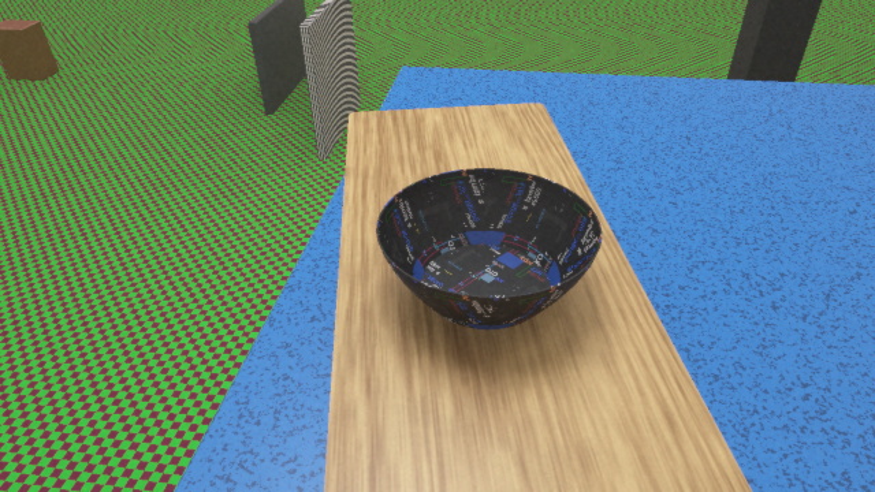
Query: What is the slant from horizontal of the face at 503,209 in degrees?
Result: about 60°
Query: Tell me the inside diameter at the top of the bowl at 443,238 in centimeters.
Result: about 16.1 cm
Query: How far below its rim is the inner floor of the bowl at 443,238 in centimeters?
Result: about 5.6 cm
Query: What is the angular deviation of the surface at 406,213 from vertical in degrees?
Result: about 25°
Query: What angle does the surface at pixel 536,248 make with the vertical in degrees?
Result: about 35°
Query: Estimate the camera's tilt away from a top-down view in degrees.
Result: about 53°
